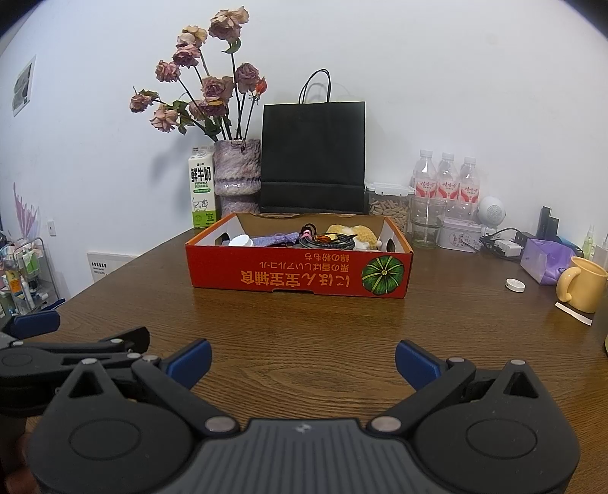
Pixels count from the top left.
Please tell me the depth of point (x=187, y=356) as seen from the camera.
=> 105 mm
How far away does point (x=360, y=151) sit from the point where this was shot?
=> 596 mm
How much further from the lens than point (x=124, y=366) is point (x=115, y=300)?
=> 298 mm
